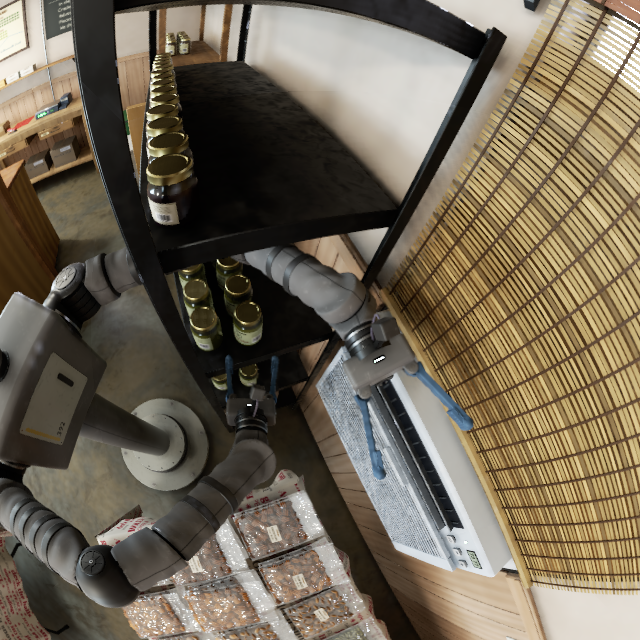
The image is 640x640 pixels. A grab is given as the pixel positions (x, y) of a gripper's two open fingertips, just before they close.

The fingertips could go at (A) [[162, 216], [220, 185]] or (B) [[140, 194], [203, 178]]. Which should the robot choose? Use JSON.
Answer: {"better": "B", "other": "misses"}

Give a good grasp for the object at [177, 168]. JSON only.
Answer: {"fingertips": [[139, 193], [204, 178]]}

